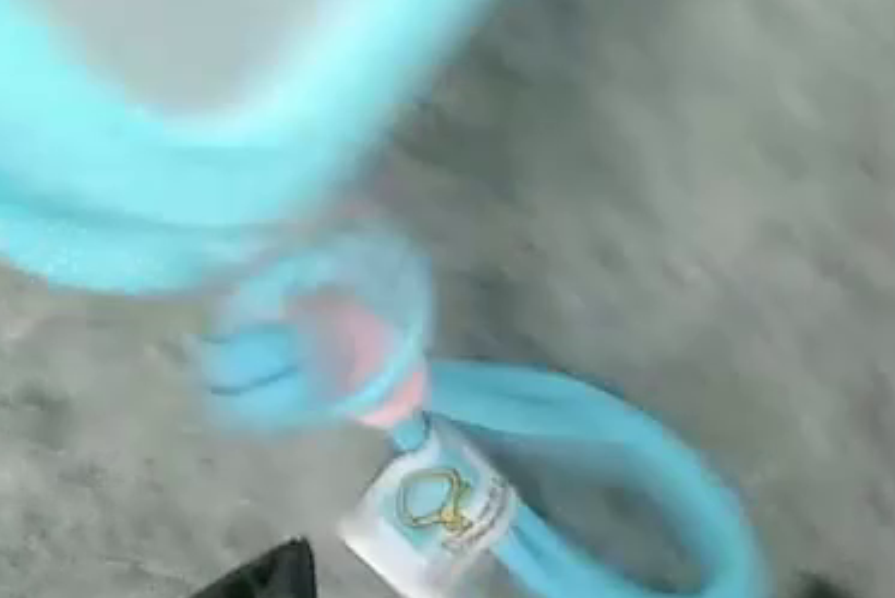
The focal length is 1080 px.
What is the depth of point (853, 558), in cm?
20.4
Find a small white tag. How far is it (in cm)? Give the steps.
Pixel: (437, 505)
Edges: (394, 585), (496, 471)
Span in the image = sqrt((496 - 394)**2 + (585 - 471)**2) = 153 px
True span ~ 2.8 cm
Distance from the camera = focal length * true span / span in the image = 1080 * 2.8 / 153 = 19.8 cm
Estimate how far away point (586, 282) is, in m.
0.194
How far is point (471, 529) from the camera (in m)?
0.195
